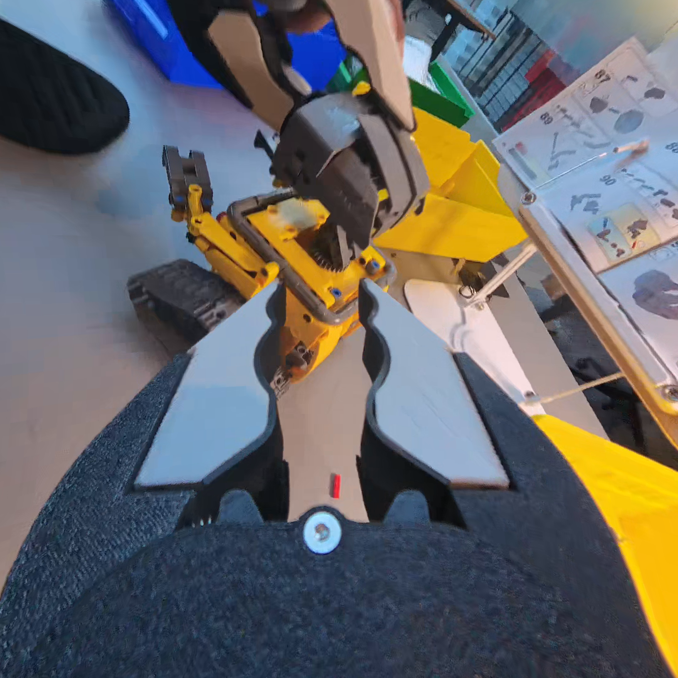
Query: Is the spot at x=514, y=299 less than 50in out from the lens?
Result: yes
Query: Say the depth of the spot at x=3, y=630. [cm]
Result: 4.6cm
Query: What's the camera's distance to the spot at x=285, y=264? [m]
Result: 0.182m
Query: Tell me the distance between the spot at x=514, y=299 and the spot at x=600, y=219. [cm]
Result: 30.6cm
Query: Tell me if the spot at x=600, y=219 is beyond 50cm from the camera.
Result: no
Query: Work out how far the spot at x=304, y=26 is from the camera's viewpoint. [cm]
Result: 18.8cm
